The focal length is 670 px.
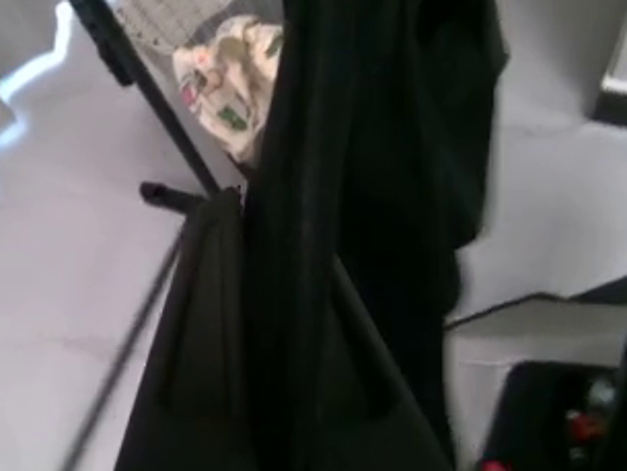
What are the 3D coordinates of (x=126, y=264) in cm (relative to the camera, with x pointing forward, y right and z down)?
(125.2, -36.1, 5.6)

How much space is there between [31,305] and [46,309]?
0.120 ft

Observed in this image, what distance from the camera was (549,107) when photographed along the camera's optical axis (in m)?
1.25

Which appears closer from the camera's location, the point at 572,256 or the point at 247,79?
the point at 247,79

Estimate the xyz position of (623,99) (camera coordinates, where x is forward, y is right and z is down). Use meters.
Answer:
(1.141, 0.477, -0.213)

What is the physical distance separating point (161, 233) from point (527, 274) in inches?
25.32

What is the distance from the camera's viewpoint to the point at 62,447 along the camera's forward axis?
3.629ft

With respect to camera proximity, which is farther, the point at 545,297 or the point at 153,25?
the point at 153,25

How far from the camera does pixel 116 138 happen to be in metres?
1.40

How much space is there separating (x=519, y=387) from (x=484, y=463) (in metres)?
0.10

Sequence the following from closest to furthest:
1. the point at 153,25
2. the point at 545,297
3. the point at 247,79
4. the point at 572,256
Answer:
the point at 247,79 → the point at 545,297 → the point at 153,25 → the point at 572,256

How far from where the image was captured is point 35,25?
5.002 feet

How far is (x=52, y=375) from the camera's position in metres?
1.17

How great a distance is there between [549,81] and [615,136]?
0.15 m

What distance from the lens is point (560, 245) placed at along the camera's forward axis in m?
1.13

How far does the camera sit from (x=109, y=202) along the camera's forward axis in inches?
52.20

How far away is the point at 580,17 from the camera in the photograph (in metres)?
1.32

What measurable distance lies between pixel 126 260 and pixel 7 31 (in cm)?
65.4

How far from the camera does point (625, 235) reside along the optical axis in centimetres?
112.5

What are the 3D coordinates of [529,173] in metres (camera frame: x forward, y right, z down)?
(1.195, 0.353, -0.104)

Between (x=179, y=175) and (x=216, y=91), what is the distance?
0.52 m

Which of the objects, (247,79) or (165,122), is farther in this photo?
(165,122)

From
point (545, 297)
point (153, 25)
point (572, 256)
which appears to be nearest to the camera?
point (545, 297)
